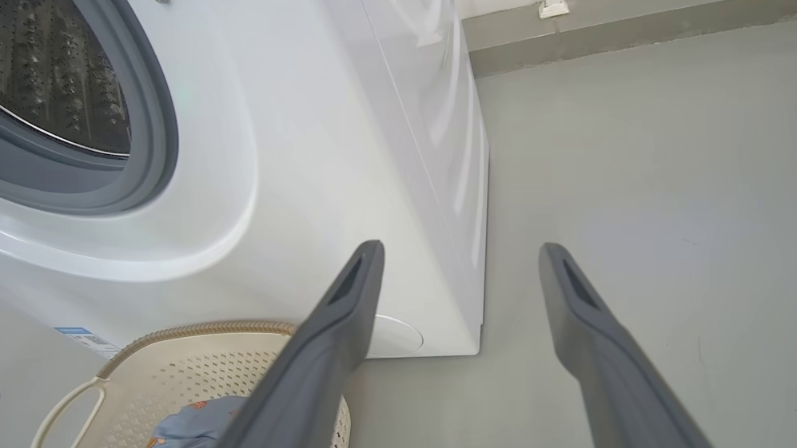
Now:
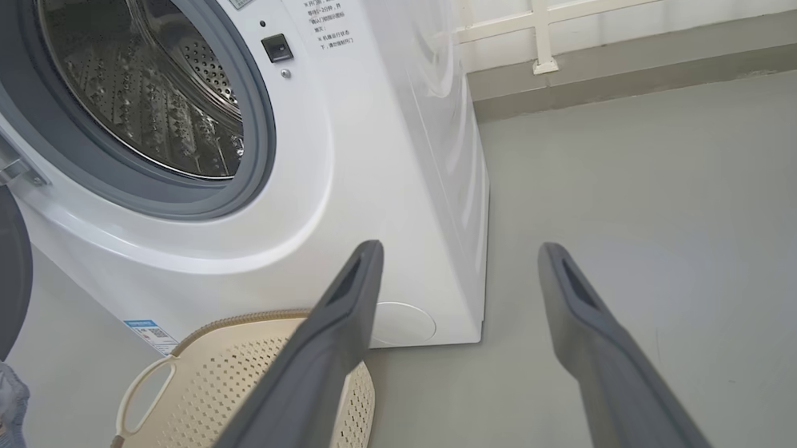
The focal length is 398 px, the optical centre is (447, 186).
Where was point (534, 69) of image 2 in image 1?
[540, 12]
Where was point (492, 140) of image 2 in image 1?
[492, 98]
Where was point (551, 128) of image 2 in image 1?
[560, 82]
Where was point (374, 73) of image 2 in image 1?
out of view
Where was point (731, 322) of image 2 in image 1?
[795, 327]
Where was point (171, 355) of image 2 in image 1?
[98, 377]
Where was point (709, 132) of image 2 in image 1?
[748, 84]
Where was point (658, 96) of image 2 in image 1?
[684, 43]
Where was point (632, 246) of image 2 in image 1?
[663, 227]
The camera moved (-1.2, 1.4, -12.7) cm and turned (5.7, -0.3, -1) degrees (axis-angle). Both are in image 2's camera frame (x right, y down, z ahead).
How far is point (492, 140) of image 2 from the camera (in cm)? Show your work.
Match in image 1: (492, 98)
Lens distortion: small
Corrected for the turn = (492, 98) rotated by (-5.7, 0.3, 1) degrees = (495, 140)
Parallax in x = 495 − 492 = 3 px, too small to triangulate
Depth ≈ 104.7 cm
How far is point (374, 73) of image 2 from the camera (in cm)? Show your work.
Match in image 1: out of view, so can't triangulate
Depth ≈ 32.7 cm
